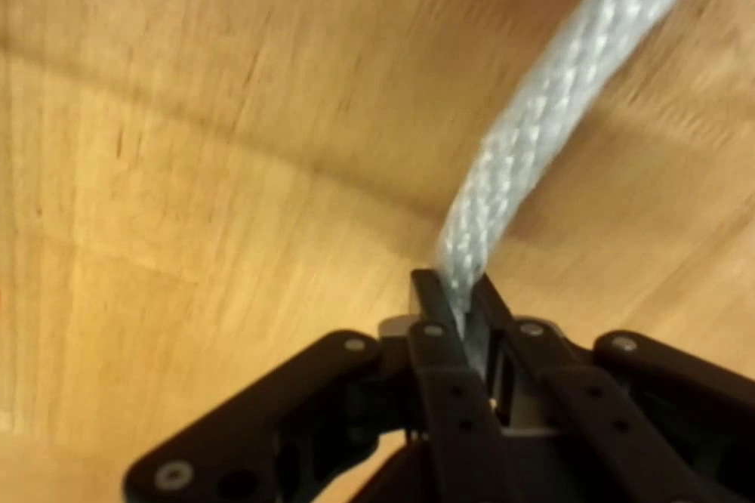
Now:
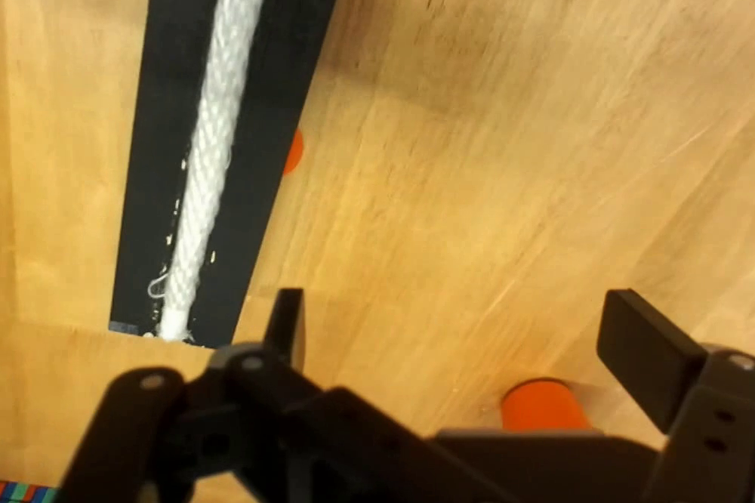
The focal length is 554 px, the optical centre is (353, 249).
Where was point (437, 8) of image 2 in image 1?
[132, 157]
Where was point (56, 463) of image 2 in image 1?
out of view
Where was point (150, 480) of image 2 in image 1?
on the gripper
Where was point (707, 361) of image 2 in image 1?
on the gripper
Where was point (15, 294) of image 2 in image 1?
out of view
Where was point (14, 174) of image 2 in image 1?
out of view
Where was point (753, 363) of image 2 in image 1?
on the gripper
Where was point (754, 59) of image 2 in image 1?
[600, 273]
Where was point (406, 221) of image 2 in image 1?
[156, 391]
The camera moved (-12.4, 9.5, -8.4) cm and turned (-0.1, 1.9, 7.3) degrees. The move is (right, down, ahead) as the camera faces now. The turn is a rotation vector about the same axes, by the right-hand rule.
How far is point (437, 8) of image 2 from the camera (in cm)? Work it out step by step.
Match in image 1: (132, 157)
Lens distortion: small
With the camera's turn undone = (132, 157) rotated by (0.1, -1.9, -7.3) degrees = (100, 185)
Disparity in x = 100 - 437 = -337 px
Pixels from centre = 100 - 353 = -253 px
Depth = (focal length · move right - pixels from centre · move ahead) / disparity = (554 · (-12.4) - (-253) · (-8.4)) / (-337) = (-6869.6 - 2125.2) / (-337) = -8994.8 / (-337) = 26.7 cm
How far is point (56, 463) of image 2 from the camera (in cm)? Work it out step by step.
Match in image 1: out of view, so can't triangulate
Depth by eye ≈ 49.6 cm
